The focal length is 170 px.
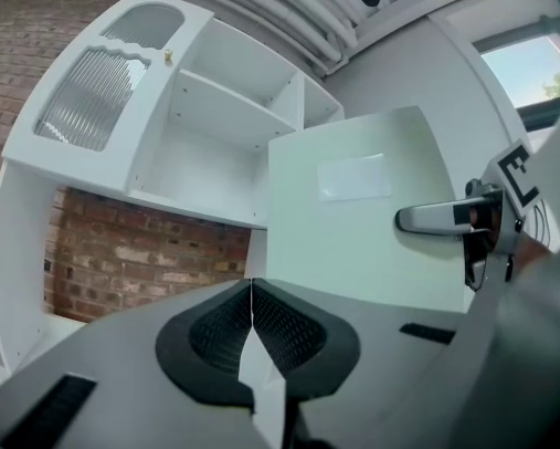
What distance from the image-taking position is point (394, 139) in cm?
17.4

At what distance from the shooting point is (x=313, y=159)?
216 millimetres

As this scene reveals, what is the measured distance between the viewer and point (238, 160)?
61.2cm

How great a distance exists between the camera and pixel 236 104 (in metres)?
0.375

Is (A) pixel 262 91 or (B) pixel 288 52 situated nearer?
(A) pixel 262 91

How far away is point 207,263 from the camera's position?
61.7 cm

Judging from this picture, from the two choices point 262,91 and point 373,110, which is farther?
point 373,110

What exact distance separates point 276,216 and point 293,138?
4.69 inches

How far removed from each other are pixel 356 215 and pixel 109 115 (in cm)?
43.9

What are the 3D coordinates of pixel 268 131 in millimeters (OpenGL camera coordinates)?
(-30, 309, -498)

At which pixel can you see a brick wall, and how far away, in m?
(129,262), 0.434 m

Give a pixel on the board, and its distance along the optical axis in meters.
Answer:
(362, 211), 0.186 meters

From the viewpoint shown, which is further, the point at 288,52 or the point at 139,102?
the point at 288,52

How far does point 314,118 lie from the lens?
78.7cm

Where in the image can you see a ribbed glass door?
(104, 97)

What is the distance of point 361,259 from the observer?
18.2 cm

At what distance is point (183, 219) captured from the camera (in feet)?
1.806

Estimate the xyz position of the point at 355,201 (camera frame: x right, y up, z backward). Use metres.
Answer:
(0.089, 0.025, -0.191)

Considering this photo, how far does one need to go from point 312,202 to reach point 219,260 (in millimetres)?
550

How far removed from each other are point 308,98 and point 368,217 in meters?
0.739
